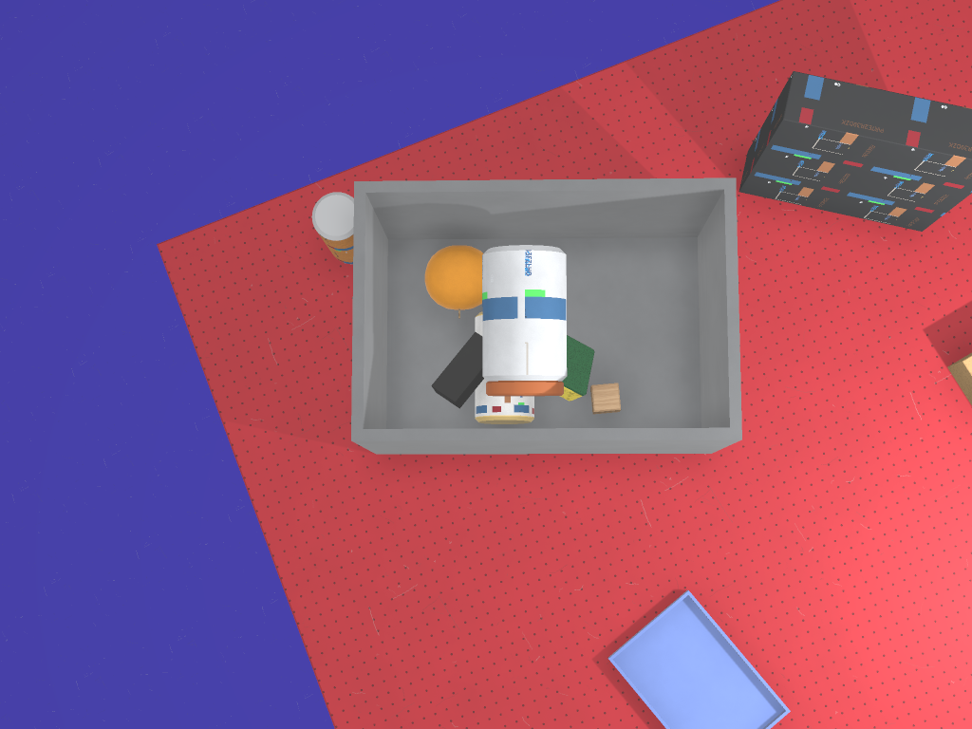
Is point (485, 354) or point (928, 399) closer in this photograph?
point (485, 354)

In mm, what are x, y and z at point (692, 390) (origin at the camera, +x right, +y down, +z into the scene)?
(234, 30, 1534)

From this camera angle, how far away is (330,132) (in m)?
2.530

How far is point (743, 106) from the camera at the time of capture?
1577mm

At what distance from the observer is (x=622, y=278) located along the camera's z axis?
5.095 feet

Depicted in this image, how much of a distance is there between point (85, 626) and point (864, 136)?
171.5 cm

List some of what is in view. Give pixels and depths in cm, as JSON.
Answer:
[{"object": "block", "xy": [461, 373], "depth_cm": 146.2}, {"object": "can", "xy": [336, 224], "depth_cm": 143.7}]

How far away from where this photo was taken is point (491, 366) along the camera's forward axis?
1.369 m

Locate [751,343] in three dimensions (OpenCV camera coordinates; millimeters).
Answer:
(302, -24, 1542)

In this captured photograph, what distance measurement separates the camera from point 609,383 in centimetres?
150.9

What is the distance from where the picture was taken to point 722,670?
58.82 inches

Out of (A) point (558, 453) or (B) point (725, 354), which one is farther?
(A) point (558, 453)

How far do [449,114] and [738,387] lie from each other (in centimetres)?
134.4

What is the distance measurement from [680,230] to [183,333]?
1.246 meters

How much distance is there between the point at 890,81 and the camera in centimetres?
157.5

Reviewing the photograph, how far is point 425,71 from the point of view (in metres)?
2.539

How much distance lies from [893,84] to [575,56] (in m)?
1.038

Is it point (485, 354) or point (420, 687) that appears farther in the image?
point (420, 687)
